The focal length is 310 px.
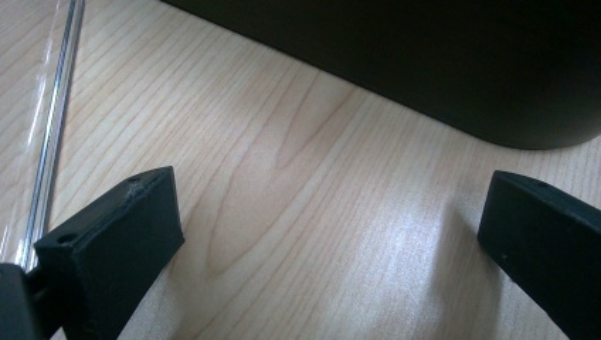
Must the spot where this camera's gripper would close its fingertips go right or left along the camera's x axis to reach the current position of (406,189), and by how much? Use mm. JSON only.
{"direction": "right", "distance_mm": 25}

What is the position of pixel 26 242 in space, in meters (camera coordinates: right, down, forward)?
(-0.084, 0.022, 0.093)

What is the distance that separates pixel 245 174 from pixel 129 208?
0.044 meters

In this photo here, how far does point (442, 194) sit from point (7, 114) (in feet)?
0.518

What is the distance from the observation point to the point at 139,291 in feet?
0.219

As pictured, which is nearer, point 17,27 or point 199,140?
point 199,140

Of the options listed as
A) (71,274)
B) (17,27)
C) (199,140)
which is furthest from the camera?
(17,27)

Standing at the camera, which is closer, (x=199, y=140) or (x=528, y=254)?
(x=528, y=254)

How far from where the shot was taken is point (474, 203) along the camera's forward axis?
0.324 ft

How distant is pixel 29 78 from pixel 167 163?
0.072m

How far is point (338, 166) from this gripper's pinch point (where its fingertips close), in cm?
1.3

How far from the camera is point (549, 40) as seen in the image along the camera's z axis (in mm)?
72

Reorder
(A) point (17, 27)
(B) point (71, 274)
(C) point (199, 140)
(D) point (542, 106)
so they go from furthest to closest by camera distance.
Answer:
(A) point (17, 27)
(C) point (199, 140)
(D) point (542, 106)
(B) point (71, 274)

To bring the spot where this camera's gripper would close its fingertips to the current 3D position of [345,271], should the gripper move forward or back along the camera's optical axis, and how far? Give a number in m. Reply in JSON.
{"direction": "back", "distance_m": 0.023}

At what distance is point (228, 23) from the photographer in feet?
0.417

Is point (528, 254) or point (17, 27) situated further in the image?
point (17, 27)

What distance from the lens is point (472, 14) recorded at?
7.6 cm

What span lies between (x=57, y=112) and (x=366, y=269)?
0.404 ft

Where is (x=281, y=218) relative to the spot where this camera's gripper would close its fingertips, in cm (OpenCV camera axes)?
(-1.6, 0.8, -1.7)

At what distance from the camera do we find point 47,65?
0.123 m

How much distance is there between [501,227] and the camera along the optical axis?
77 millimetres

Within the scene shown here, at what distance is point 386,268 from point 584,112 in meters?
0.071

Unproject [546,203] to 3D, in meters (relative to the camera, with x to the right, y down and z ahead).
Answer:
(0.052, 0.007, 0.065)

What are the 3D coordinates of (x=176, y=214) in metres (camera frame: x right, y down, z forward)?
(-0.033, 0.012, 0.081)

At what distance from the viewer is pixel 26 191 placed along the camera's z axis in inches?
3.95

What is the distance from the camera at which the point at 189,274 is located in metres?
0.090

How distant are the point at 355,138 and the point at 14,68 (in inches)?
5.40
